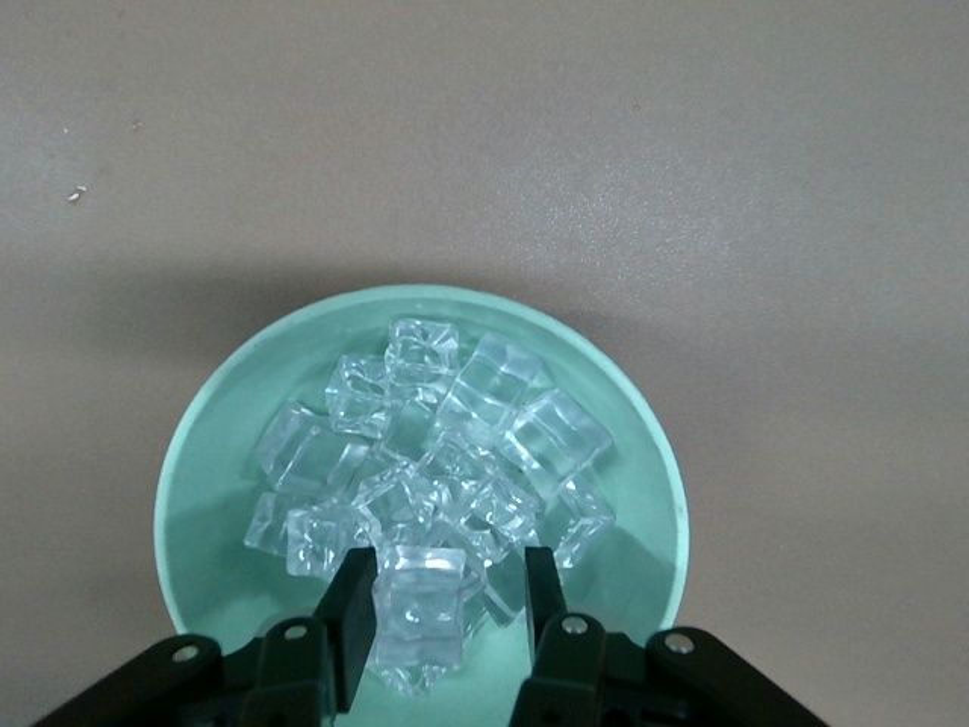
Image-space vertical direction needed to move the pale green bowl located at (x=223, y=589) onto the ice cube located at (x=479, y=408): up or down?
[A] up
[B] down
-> [A] up
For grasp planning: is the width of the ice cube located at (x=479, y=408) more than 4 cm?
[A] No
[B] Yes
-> [A] No
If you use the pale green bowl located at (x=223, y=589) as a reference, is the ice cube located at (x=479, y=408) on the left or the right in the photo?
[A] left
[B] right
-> [B] right
